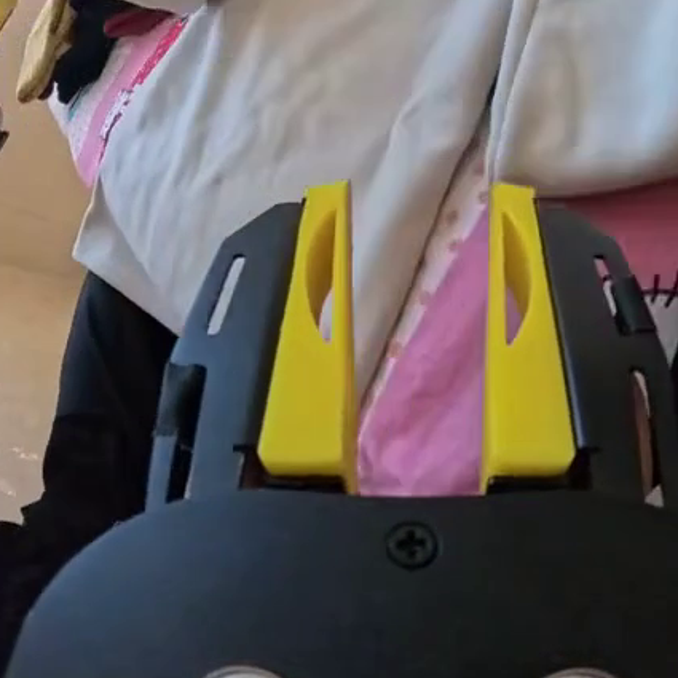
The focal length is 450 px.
Can you tell me whether the spot at pixel (650,224) or the spot at pixel (482,166) is closer to the camera?
A: the spot at pixel (482,166)
B: the spot at pixel (650,224)
B
What is the depth value of the spot at pixel (370,248)?
A: 459 millimetres
B: 117 millimetres
C: 910 millimetres
D: 232 millimetres
D
Is the distance from the camera to the spot at pixel (436,251) greater than the distance to the spot at pixel (91,480)?
A: Yes
B: No
B
Where along the depth axis is the spot at pixel (528,122), counting from the camera?
A: 89 millimetres
B: 50 millimetres
C: 279 millimetres
D: 157 millimetres
D
Work out how far the spot at pixel (192,126) is from the camera's viewpoint.
A: 224 millimetres
B: 141 millimetres
C: 356 millimetres
C
